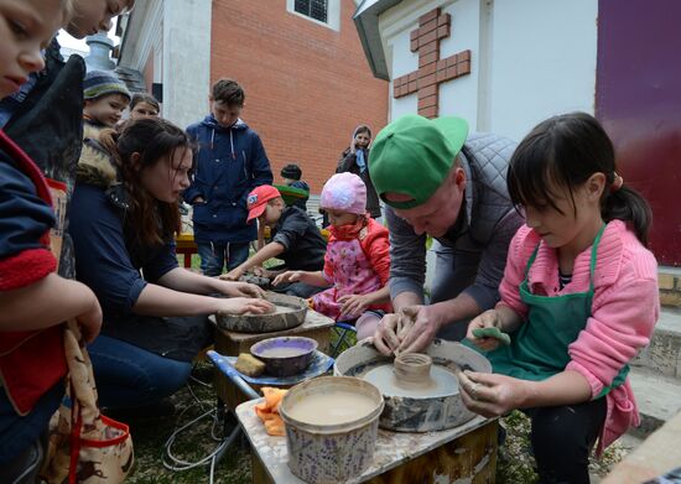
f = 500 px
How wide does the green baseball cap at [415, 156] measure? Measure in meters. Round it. Around 0.20 meters.
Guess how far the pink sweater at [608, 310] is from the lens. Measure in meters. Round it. Around 1.05 meters.
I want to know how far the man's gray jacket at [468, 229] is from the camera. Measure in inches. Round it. Around 59 inches.
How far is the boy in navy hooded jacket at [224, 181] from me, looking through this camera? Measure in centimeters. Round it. Around 278 centimeters.
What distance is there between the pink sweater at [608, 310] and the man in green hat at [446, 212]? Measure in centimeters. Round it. Around 46 centimeters.
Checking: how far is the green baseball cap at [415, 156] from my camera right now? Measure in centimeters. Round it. Around 123 centimeters.
